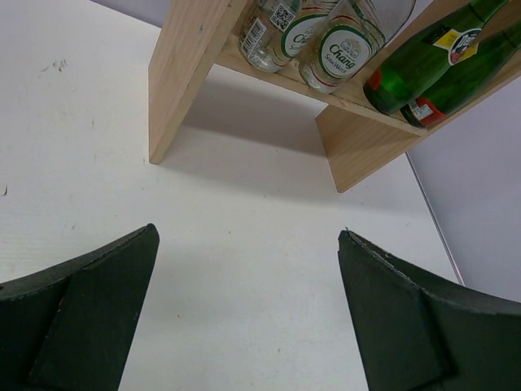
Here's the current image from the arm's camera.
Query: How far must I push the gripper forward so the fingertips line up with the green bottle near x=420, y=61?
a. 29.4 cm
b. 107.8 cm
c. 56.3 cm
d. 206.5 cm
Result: a. 29.4 cm
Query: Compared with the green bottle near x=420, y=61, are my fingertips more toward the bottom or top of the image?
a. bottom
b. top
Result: a. bottom
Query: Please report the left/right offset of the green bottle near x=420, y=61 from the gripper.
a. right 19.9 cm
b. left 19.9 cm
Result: a. right 19.9 cm
